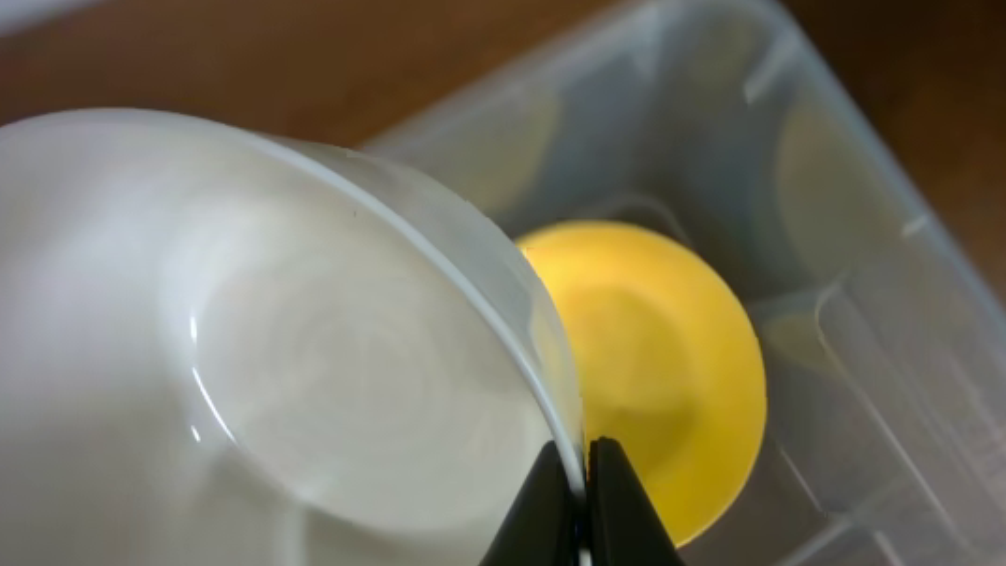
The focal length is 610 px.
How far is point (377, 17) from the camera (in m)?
0.311
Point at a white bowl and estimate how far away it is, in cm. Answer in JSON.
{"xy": [268, 349], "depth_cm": 13.0}
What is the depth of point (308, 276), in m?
0.123
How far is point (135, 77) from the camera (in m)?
0.299
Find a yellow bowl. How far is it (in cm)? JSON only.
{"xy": [662, 368], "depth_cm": 25.2}
